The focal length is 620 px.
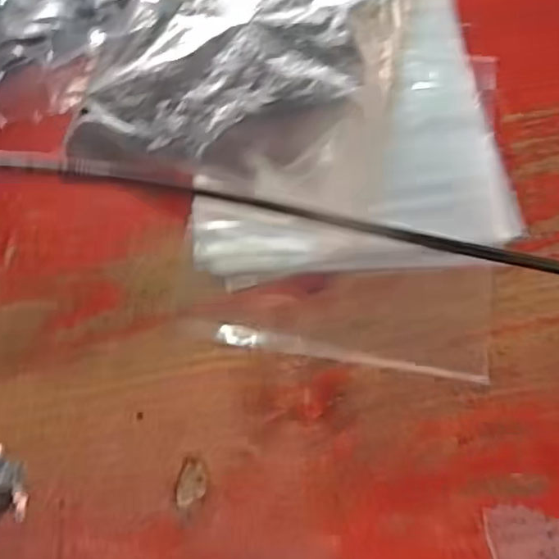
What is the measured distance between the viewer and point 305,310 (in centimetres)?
52.3

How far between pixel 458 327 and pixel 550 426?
3.69 inches

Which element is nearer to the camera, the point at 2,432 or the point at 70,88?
the point at 2,432

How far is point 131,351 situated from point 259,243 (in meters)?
0.135

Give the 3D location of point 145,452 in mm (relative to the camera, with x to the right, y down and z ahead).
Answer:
(-102, 125, 490)

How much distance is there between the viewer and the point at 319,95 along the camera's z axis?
1.591 feet

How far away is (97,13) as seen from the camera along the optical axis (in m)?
0.550

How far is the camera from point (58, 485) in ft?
1.570

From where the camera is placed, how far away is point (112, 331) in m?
0.512

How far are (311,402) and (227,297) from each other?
105 millimetres

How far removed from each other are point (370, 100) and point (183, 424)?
29.8 centimetres

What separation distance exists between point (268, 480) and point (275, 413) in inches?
1.81

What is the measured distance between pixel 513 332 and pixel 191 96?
12.91 inches

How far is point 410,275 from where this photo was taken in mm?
522

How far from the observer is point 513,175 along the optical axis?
0.553m

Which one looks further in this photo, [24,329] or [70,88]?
[70,88]

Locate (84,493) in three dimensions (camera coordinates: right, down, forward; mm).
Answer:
(-143, 150, 480)

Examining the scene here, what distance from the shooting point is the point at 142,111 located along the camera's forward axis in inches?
20.10

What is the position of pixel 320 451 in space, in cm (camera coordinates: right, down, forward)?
(2.9, 12.1, 48.9)

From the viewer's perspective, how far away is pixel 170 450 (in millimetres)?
490

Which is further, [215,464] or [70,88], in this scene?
[70,88]
